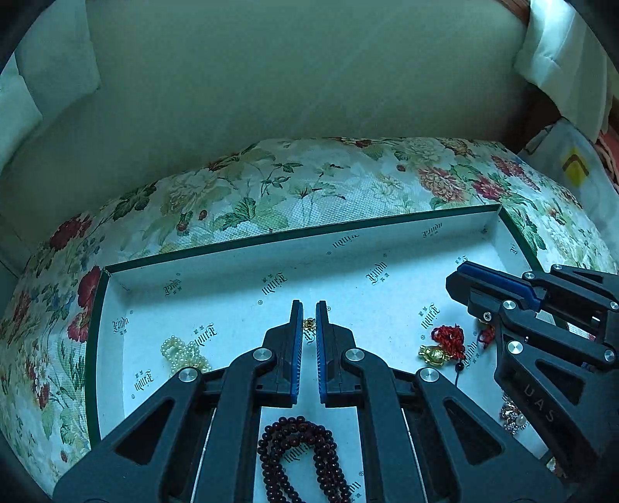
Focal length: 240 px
Question: How far away from the viewer does the tray at 117,293 sit? Give it in centimetres. Write "null" for anything that's not in the picture.
Answer: approximately 13.8 cm

Question: How far into the scene is the spot at pixel 210,396, counting from the camera? Give it in centimetres.
Answer: approximately 6.4 cm

